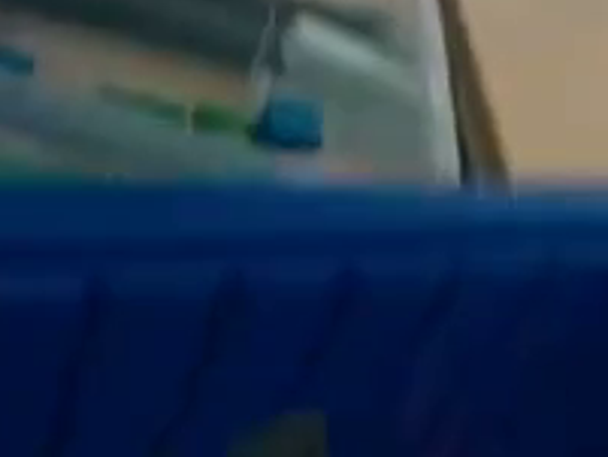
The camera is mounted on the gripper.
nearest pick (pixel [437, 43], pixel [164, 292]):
pixel [164, 292]
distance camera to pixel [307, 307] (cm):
26.2
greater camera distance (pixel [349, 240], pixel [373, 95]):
pixel [373, 95]
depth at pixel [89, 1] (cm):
57.5
